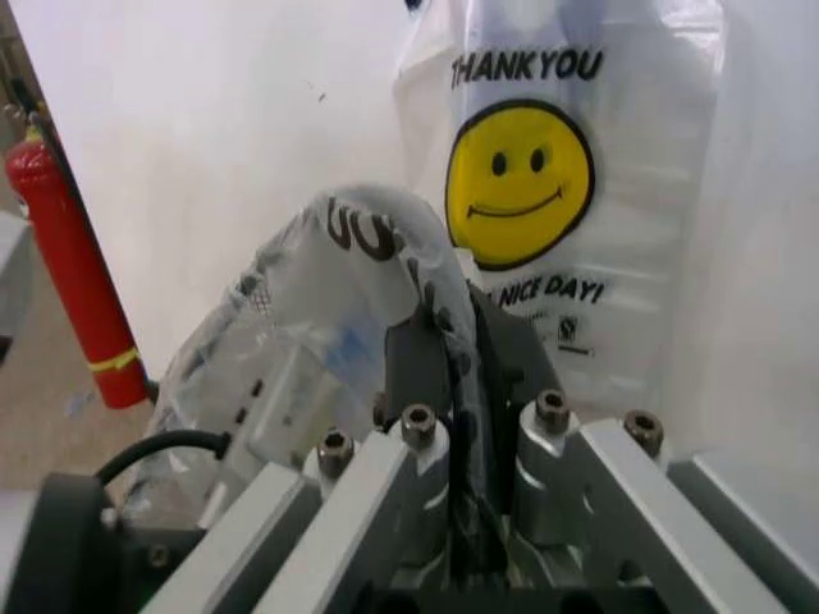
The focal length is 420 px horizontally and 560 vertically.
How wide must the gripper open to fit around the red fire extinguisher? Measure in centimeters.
It's about 10.3 cm across.
